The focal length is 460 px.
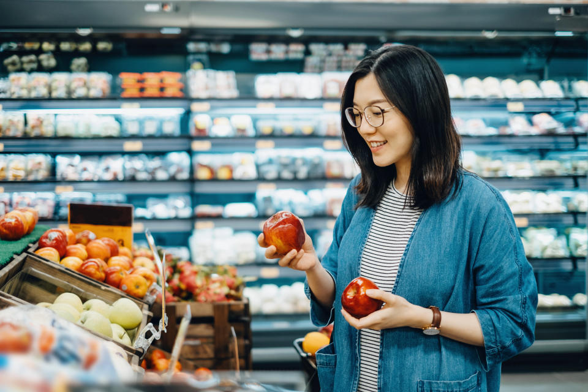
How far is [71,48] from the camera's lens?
3953mm

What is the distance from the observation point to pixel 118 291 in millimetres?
1633

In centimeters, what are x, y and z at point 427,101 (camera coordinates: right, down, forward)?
(34, -24, 117)

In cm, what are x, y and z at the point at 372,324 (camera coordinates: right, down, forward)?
(19, 31, 109)

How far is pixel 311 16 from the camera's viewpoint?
12.1 feet

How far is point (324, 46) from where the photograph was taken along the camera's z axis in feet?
13.5

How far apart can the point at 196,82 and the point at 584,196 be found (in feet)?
11.6

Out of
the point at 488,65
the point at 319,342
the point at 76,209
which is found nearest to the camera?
the point at 319,342

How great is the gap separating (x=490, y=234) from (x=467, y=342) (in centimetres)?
27

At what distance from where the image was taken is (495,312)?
1.11 meters

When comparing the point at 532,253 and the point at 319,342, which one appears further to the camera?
the point at 532,253

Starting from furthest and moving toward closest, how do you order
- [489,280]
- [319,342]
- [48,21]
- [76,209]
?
[48,21]
[76,209]
[319,342]
[489,280]

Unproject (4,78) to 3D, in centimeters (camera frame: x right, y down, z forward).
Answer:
(-242, -98, 385)

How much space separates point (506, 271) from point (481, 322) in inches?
5.4

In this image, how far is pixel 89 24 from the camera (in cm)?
359

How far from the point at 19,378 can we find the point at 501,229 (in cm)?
105

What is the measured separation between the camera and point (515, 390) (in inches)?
135

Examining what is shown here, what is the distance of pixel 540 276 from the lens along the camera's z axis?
4.22 metres

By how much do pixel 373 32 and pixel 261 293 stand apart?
2.39 meters

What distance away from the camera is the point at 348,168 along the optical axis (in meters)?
4.16

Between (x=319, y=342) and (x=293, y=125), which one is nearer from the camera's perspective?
(x=319, y=342)

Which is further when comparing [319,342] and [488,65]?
[488,65]

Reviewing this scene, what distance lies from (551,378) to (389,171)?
3.24 metres
